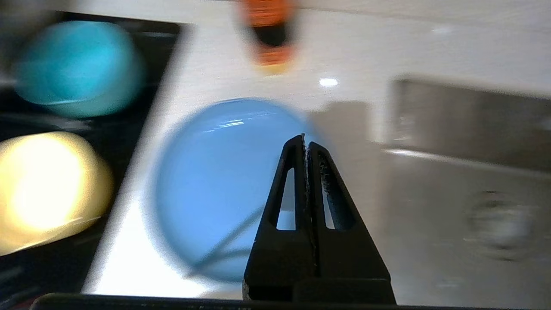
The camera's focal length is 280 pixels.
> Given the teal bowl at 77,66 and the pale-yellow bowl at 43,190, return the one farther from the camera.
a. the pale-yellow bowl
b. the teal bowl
b
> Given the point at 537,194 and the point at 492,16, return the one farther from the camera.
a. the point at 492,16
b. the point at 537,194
a
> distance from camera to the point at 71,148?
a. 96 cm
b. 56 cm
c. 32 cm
c
